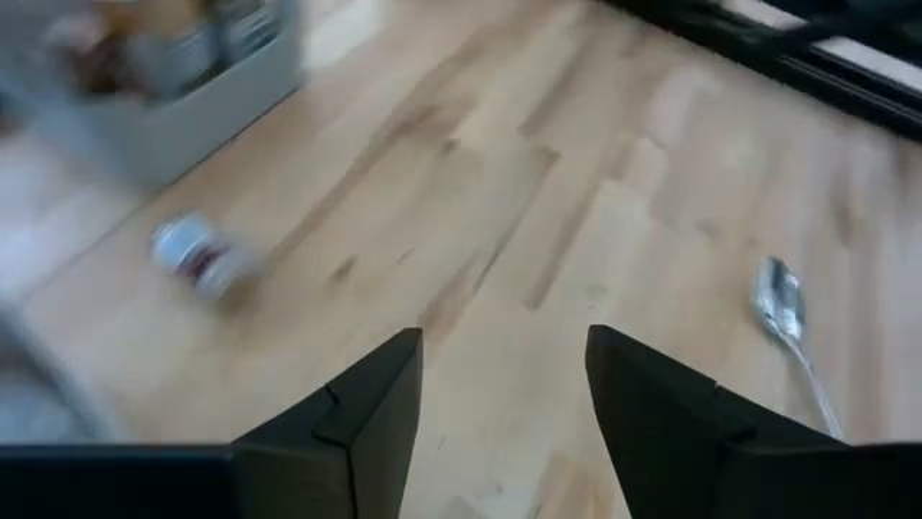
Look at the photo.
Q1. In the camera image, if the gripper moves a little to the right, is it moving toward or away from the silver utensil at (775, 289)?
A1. toward

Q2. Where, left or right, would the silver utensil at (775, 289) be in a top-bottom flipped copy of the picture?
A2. right

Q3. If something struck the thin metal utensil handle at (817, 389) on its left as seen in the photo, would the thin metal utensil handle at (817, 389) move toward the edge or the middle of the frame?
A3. the edge

